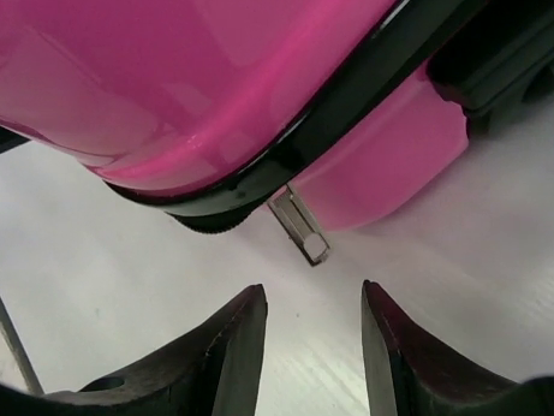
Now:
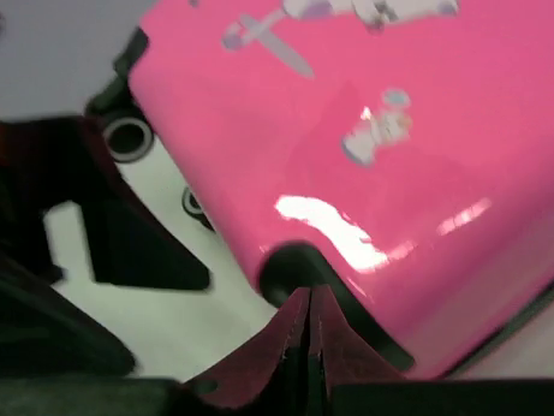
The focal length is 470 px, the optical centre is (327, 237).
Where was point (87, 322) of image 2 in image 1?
moved
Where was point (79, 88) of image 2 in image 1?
out of view
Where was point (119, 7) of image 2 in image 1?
out of view
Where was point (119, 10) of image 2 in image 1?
out of view
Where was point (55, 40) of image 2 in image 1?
out of view
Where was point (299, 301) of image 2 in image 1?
on the gripper
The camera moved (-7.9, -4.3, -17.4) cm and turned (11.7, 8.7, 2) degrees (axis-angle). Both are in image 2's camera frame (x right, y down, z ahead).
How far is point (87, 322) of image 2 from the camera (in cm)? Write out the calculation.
Match in image 1: it moved, so can't triangulate
Depth by eye ≈ 18.3 cm
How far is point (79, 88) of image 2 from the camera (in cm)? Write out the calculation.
Match in image 1: out of view, so can't triangulate
Depth by eye ≈ 72.7 cm
